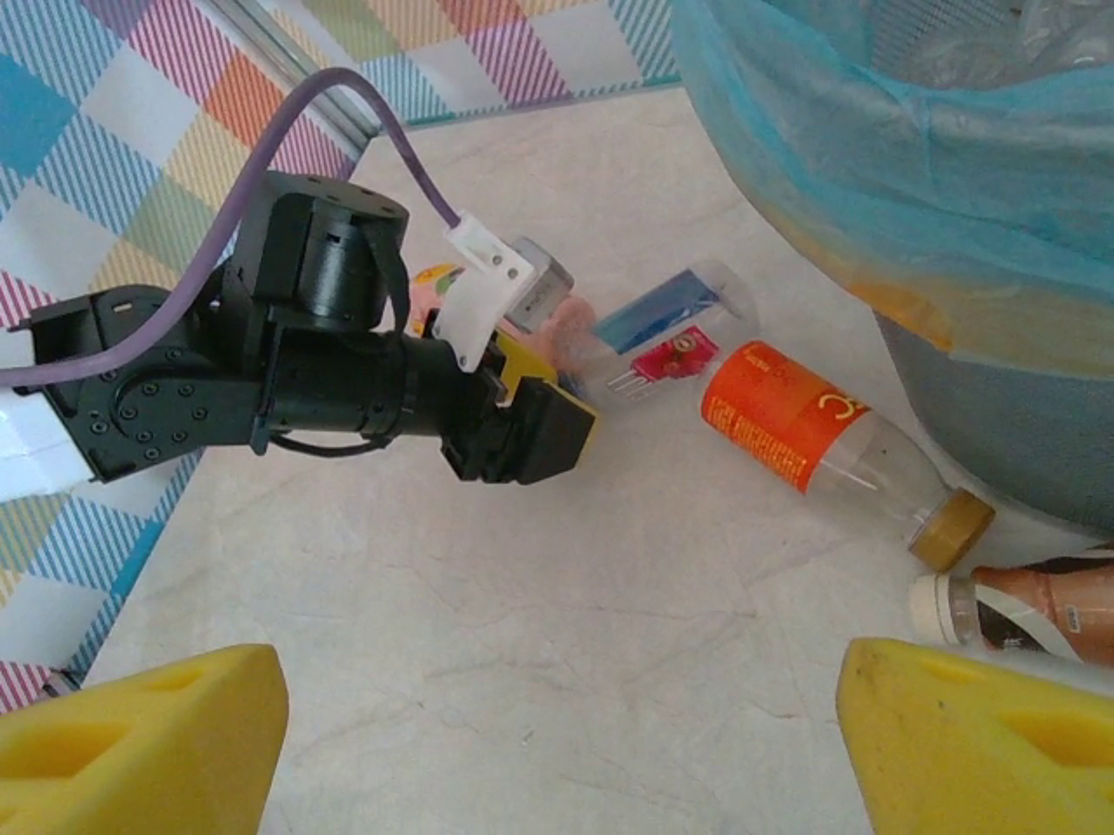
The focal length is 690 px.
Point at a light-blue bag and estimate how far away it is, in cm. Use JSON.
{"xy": [832, 166], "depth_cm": 16.7}
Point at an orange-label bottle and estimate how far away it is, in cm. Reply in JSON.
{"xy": [784, 413], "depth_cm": 36.1}
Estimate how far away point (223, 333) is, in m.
0.318
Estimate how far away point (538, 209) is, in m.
0.632
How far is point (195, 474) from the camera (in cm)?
74.4
